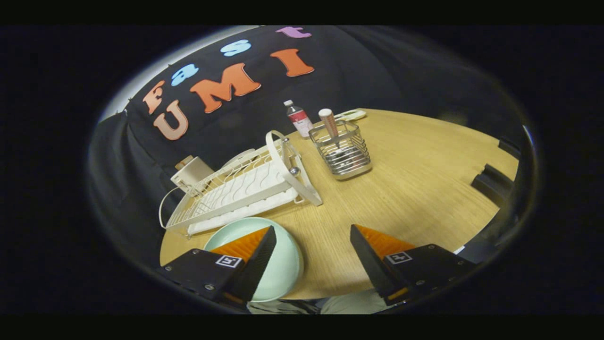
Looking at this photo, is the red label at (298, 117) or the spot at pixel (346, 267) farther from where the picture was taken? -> red label at (298, 117)
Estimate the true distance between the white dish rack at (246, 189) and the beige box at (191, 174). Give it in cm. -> 39.3
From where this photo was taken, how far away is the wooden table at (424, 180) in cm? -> 16.9
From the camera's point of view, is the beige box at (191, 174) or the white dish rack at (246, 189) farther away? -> beige box
